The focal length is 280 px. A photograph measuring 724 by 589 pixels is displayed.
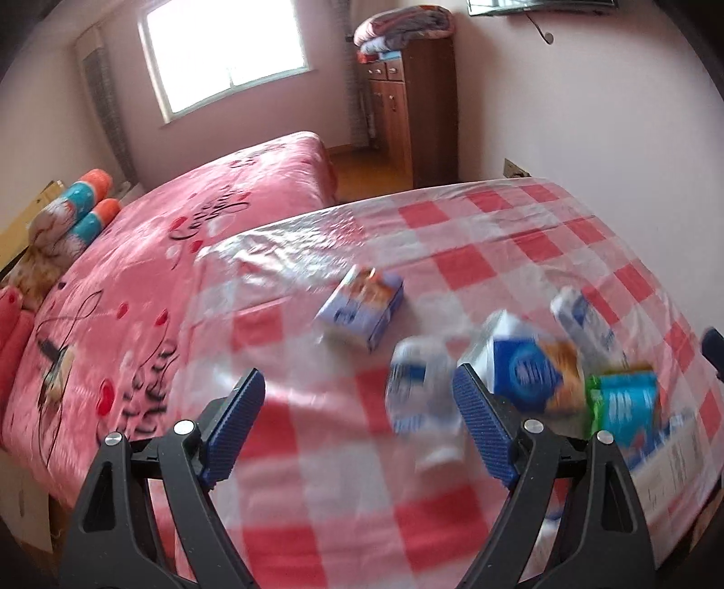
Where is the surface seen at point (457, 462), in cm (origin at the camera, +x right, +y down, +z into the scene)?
(7.0, 11.7, 16.1)

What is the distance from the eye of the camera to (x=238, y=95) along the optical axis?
1790 mm

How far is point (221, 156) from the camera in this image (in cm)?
212.4

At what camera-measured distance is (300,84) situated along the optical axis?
6.063 ft

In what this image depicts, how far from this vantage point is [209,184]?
99.9 cm

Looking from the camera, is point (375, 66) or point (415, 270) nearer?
point (415, 270)

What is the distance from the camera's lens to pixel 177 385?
23.3 cm

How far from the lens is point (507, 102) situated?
832mm

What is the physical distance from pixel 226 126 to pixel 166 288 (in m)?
2.198

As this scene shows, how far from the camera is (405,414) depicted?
172 millimetres

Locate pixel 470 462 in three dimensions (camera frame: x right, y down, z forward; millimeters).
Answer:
(79, 118, 158)

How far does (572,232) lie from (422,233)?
0.226m

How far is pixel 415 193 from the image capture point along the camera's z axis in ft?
1.312

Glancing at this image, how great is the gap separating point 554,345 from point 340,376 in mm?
171

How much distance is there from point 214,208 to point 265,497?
84.1 cm

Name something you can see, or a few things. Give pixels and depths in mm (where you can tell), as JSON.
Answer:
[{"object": "crumpled blue-and-white wrapper", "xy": [421, 390], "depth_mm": 179}, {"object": "green-and-blue carton", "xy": [627, 403]}, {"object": "white carton", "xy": [584, 317], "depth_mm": 168}, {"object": "wooden cabinet", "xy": [416, 113], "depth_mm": 1243}, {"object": "blue-and-tan carton", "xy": [530, 367], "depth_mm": 157}, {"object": "pink cover", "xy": [150, 272], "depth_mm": 602}]

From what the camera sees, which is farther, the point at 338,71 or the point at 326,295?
the point at 338,71

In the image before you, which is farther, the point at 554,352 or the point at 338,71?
the point at 338,71
